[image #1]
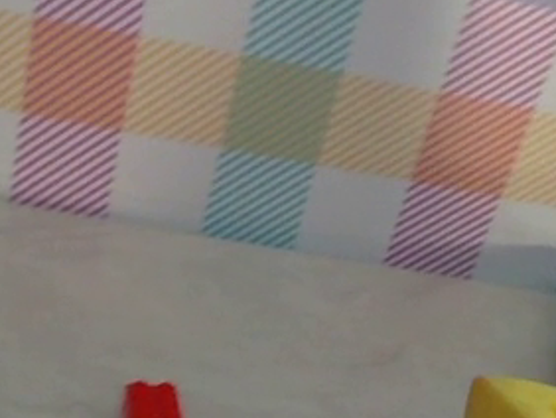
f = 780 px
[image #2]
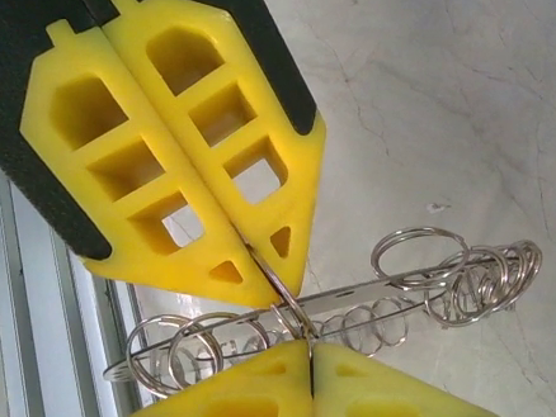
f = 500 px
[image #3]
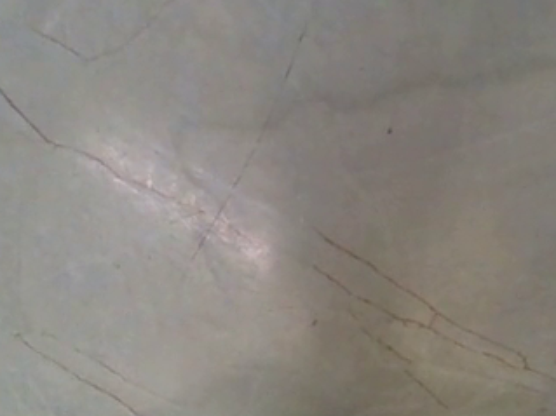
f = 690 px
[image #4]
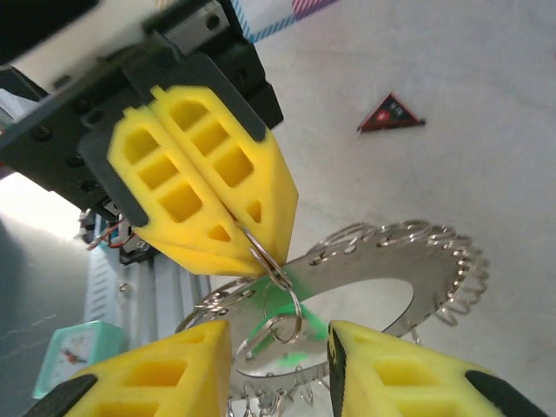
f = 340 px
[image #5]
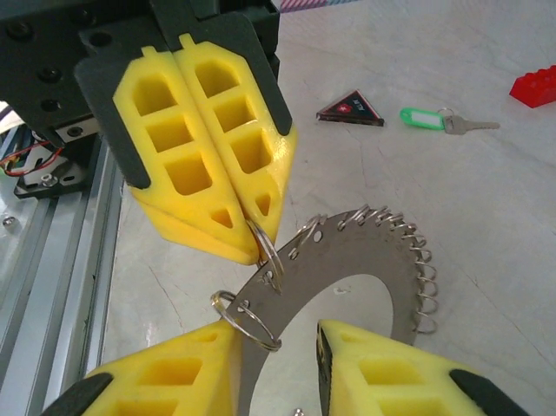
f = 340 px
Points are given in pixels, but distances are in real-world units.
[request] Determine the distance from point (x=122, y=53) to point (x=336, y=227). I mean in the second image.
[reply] Best guess: 18.6 cm.
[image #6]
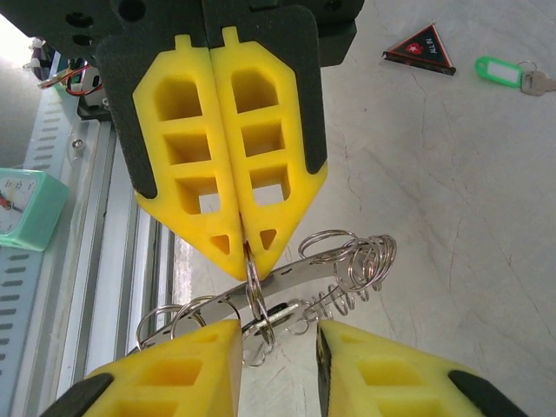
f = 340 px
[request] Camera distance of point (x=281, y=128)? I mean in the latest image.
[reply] Around 8.8 cm.
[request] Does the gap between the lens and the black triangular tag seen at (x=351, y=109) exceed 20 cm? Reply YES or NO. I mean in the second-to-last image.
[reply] YES
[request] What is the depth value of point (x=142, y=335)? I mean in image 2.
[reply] About 26.4 cm from the camera.
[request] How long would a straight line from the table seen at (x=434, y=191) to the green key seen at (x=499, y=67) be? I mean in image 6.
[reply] Just about 14.3 cm.
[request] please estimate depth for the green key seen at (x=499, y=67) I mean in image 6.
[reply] Roughly 31.2 cm from the viewpoint.
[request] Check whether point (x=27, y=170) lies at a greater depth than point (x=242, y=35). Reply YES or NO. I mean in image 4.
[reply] NO
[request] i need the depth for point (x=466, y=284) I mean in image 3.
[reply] 8.1 cm, roughly.
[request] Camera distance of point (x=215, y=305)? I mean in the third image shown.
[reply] Depth: 9.1 cm.
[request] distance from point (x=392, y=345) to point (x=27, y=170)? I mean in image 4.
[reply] approx 12.8 cm
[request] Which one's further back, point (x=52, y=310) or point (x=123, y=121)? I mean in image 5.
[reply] Point (x=52, y=310) is more distant.
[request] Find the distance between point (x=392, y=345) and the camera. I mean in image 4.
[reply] Point (x=392, y=345) sits about 7.5 cm away.
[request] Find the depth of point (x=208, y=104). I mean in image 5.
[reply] 9.5 cm from the camera.
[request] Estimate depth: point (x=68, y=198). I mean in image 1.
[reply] It's roughly 67.8 cm from the lens.
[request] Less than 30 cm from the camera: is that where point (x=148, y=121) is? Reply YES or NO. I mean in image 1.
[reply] NO
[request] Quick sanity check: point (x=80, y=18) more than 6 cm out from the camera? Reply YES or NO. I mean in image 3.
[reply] YES
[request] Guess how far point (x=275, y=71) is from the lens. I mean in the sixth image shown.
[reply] About 8.3 cm.
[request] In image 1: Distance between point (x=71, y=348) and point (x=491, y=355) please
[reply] Roughly 32.8 cm.
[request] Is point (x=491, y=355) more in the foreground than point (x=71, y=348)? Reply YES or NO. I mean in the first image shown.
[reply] NO
